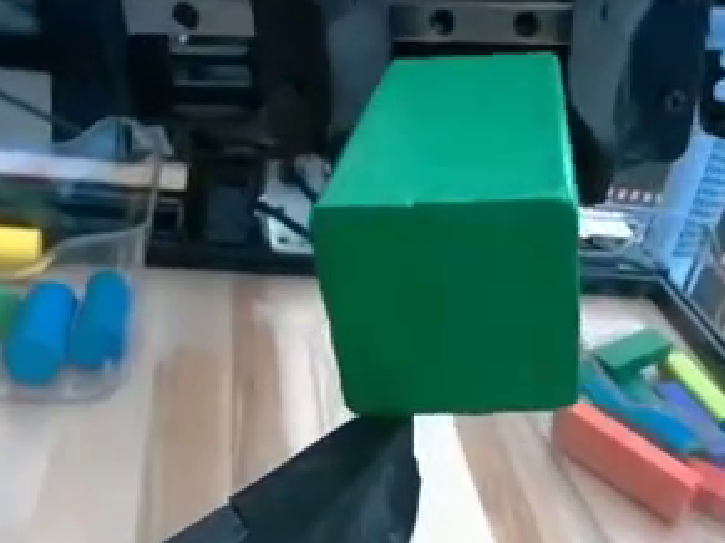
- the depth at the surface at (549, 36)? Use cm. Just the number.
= 18.8
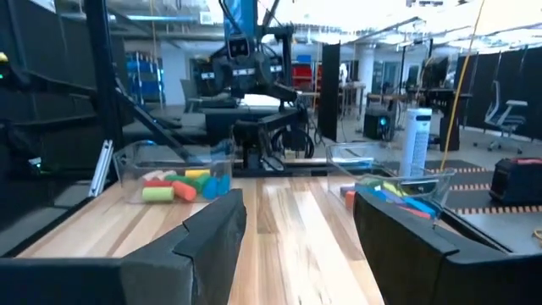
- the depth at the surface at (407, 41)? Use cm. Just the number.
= 537.2
